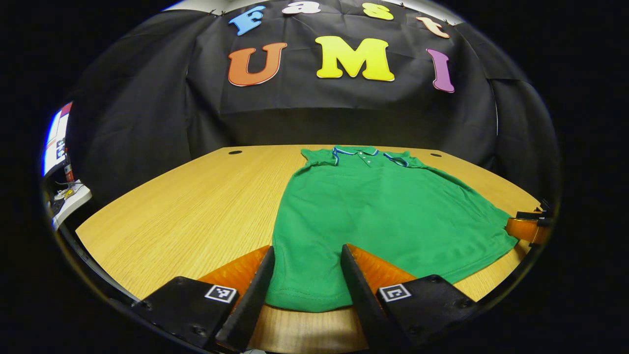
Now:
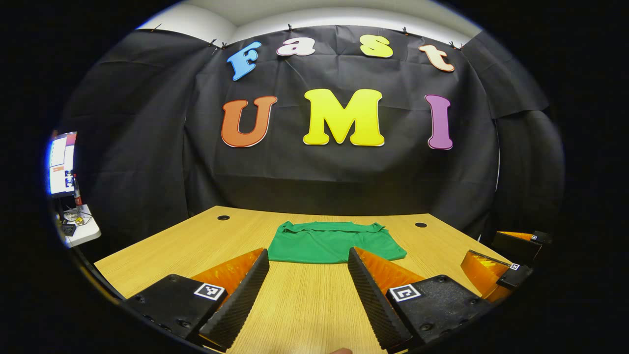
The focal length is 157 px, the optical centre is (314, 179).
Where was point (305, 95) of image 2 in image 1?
[316, 40]
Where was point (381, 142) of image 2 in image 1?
[392, 78]
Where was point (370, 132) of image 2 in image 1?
[381, 69]
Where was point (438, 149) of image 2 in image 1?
[442, 91]
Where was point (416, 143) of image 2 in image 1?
[423, 82]
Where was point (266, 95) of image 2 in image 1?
[275, 42]
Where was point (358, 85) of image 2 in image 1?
[366, 36]
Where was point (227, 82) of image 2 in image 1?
[230, 37]
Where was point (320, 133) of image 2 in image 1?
[333, 68]
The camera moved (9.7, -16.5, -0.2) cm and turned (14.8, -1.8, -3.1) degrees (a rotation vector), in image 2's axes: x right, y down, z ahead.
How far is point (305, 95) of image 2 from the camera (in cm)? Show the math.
Match in image 1: (316, 40)
Lens distortion: too large to triangulate
Depth ≈ 60.9 cm
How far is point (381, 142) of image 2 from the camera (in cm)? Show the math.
Match in image 1: (392, 78)
Lens distortion: too large to triangulate
Depth ≈ 59.3 cm
